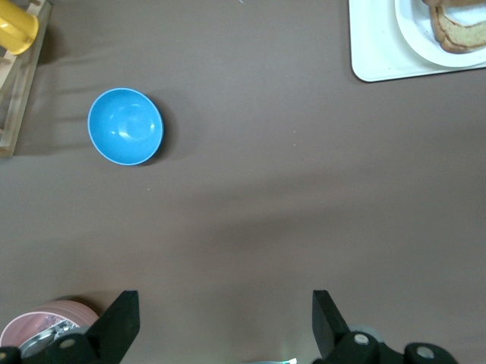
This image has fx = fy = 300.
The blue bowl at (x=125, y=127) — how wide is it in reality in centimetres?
13.5 centimeters
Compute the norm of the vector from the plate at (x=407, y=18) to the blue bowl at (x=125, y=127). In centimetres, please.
53.7 centimeters
